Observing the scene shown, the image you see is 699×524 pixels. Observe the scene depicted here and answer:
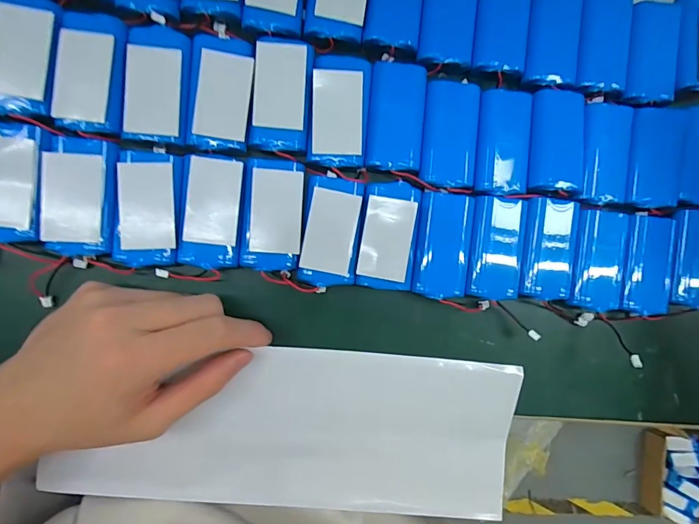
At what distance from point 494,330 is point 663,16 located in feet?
0.806

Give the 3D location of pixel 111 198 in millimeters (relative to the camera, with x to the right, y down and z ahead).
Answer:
(-140, -37, 250)

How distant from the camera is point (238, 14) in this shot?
0.262 metres

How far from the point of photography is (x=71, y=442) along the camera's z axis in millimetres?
227

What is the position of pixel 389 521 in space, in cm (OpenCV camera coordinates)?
(3.2, 21.0, 34.5)

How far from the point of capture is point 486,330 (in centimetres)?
29.9

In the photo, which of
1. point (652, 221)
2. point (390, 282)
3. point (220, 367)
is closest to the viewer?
point (220, 367)

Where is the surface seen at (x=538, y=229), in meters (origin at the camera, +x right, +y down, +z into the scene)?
(0.128, -0.022, 0.289)

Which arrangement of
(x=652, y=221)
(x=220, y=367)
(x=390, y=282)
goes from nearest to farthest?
(x=220, y=367)
(x=390, y=282)
(x=652, y=221)

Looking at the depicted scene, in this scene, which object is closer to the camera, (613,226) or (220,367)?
(220,367)

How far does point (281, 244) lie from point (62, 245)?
0.416 feet

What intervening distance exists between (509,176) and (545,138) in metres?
0.036

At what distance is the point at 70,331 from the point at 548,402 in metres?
0.305

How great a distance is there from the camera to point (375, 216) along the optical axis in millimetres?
268

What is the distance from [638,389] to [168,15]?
0.405 m

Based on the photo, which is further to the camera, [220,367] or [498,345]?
[498,345]

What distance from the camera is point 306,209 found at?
263 millimetres

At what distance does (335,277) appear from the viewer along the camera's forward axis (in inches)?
10.68

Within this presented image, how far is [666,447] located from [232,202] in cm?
122.8

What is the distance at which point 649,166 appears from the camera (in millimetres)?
293

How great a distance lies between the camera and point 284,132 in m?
0.263

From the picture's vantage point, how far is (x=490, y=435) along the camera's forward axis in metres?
0.301

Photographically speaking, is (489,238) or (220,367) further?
(489,238)
